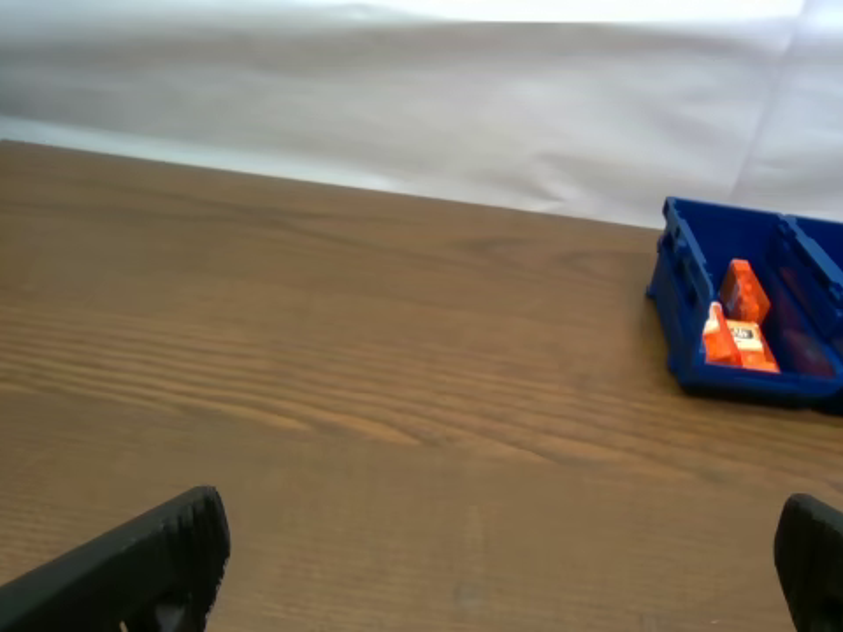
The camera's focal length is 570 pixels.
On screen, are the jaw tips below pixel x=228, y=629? no
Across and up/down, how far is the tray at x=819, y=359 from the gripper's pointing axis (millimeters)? right: 199 / down: 116
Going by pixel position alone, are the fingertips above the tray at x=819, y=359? no
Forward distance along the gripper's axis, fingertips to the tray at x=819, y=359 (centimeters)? 26.3
